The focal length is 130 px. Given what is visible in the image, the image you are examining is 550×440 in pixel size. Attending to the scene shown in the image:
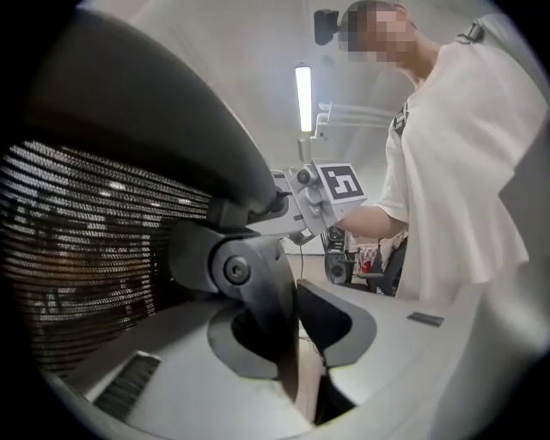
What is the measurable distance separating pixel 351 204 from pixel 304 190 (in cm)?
6.1

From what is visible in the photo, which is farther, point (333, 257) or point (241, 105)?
point (241, 105)

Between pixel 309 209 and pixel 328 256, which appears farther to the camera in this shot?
pixel 328 256

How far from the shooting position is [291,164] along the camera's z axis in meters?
3.953

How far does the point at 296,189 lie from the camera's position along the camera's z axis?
0.514ft

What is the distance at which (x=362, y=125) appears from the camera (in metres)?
1.862

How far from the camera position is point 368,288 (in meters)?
1.091

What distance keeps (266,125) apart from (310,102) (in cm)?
119.6

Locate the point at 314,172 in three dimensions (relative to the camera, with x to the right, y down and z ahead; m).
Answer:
(0.042, -0.054, 0.151)

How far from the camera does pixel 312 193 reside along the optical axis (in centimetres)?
15.4

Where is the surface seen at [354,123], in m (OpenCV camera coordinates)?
(1.337, -1.695, 1.859)

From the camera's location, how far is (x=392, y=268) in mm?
876

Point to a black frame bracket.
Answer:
(259, 291)

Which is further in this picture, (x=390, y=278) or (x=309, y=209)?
(x=390, y=278)

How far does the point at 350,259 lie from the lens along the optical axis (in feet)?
4.478

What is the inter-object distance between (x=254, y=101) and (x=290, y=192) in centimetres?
257.2

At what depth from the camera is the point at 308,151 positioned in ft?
8.892

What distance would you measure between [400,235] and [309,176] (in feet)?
4.243
